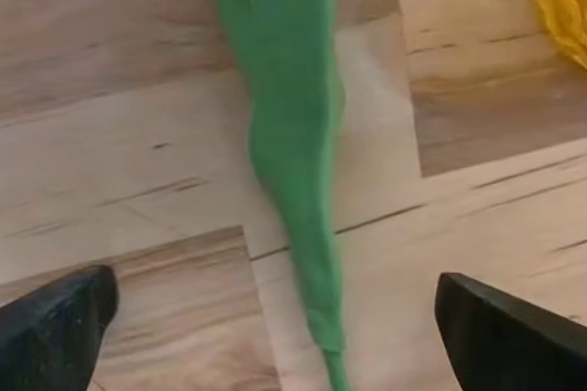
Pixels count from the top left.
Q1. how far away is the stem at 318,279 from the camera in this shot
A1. The stem at 318,279 sits about 3.8 inches away.

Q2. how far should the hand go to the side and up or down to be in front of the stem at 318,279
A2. Just 0.2 inches right and 0.4 inches up.

